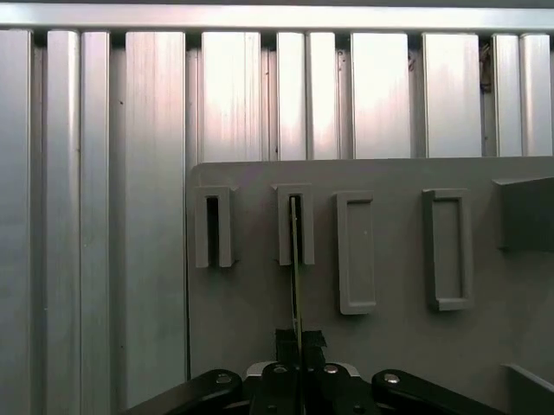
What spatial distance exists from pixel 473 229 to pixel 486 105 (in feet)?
0.231

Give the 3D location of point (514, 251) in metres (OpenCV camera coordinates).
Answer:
(0.124, 0.020, 0.176)

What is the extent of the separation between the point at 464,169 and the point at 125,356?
7.86 inches

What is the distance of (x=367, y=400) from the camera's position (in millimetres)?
91

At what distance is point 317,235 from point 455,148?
90mm

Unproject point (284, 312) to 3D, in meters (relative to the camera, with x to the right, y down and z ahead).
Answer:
(0.004, 0.050, 0.172)

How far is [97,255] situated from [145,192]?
0.134ft

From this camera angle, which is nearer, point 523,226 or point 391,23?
point 523,226

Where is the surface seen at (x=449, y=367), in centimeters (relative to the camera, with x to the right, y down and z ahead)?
(8.9, 7.9, 17.4)

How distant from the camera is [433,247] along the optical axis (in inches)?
6.59

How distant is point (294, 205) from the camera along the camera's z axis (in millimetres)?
153

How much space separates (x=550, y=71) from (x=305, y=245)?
0.564 ft

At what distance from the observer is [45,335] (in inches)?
6.82

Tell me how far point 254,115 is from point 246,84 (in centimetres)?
1.7

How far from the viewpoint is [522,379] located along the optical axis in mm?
164

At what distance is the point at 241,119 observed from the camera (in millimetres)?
180

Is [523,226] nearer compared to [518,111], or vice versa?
[523,226]

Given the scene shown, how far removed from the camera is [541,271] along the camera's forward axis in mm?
177

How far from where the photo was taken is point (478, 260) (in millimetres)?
175

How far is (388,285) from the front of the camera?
173 mm
